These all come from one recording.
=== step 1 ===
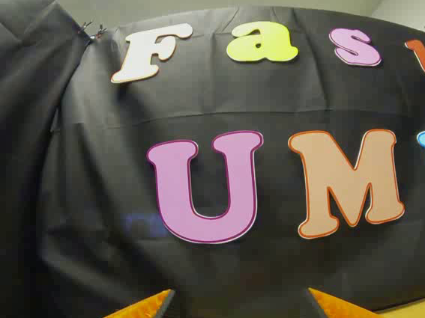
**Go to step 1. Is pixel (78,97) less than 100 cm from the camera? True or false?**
True.

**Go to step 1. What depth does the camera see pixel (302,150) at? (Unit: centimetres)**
58.3

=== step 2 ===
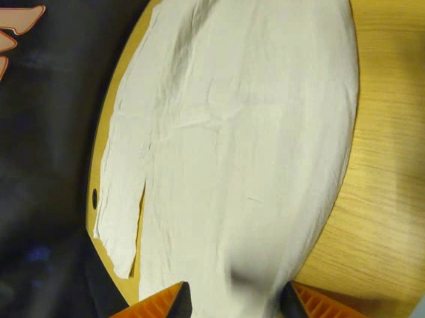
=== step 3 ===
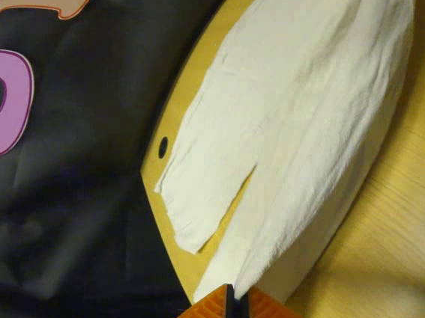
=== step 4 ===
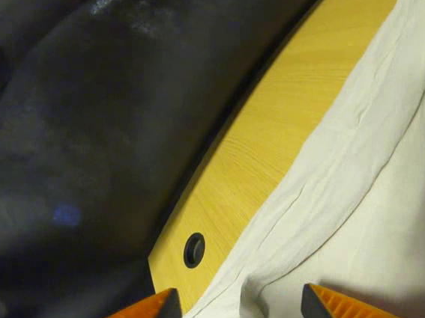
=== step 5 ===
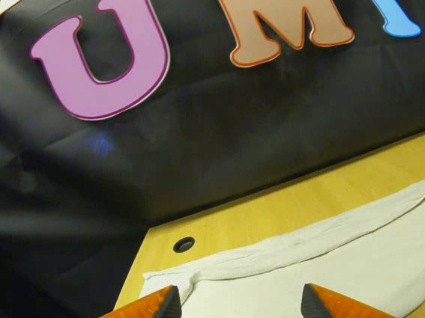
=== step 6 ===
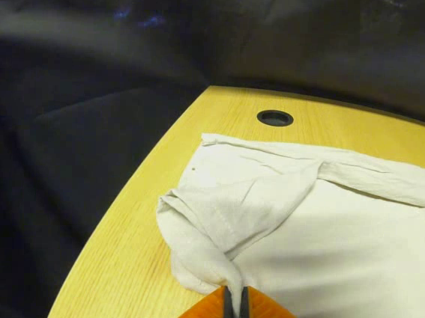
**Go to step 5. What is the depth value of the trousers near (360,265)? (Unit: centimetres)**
24.0

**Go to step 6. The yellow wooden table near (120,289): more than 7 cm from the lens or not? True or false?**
True.

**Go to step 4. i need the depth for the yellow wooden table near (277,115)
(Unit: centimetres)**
28.6

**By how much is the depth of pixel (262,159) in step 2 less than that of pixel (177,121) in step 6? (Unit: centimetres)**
20.3

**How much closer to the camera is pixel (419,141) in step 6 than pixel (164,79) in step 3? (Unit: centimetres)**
28.6

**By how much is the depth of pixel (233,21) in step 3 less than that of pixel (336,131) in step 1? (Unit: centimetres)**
16.9

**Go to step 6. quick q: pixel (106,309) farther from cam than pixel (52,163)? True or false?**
False.

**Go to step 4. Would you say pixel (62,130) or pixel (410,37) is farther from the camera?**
pixel (62,130)

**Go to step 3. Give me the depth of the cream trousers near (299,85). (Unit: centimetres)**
23.8

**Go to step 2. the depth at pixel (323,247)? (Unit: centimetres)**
11.3

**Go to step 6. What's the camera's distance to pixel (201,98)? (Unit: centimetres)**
42.1

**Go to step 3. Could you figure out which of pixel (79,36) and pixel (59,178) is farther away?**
pixel (59,178)

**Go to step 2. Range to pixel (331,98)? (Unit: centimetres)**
11.7

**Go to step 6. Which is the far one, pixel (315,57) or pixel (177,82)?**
pixel (177,82)

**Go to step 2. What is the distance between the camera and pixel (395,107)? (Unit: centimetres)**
9.2

